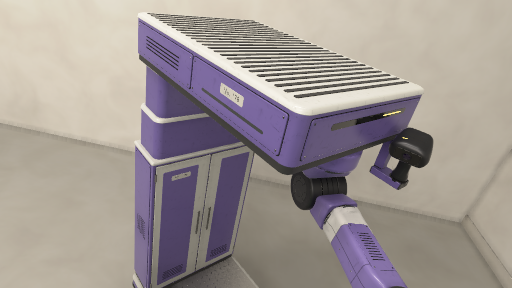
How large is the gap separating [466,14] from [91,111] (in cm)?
286.9

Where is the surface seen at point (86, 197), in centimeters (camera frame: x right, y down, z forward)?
(-119.2, 37.6, 227.6)

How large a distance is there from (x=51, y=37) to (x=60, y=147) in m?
0.884

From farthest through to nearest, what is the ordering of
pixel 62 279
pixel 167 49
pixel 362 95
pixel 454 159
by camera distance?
1. pixel 454 159
2. pixel 62 279
3. pixel 167 49
4. pixel 362 95

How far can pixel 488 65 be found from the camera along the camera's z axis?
2.224 meters

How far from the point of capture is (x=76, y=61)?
2522 millimetres

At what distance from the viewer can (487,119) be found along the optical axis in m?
2.401

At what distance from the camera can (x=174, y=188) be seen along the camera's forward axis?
127.0cm

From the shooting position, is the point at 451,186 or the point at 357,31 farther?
the point at 451,186

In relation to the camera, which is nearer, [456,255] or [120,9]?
[120,9]

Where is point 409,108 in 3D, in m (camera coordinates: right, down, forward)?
(0.398, -0.092, 0.839)

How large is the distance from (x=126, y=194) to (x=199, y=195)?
123.0 cm

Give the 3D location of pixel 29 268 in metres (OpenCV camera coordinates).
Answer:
(-1.218, 0.670, 1.740)

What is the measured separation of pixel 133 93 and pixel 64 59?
57.4cm

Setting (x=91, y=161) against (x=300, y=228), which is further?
(x=91, y=161)

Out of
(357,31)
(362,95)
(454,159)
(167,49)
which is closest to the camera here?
(362,95)

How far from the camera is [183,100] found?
111.8 cm

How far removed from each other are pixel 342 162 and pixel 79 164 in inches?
95.37

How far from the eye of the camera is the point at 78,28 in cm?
239.8

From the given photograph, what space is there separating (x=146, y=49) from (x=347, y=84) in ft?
2.072

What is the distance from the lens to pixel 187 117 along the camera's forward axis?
1.156 meters

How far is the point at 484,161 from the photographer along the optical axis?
256.1cm

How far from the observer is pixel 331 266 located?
84.54 inches
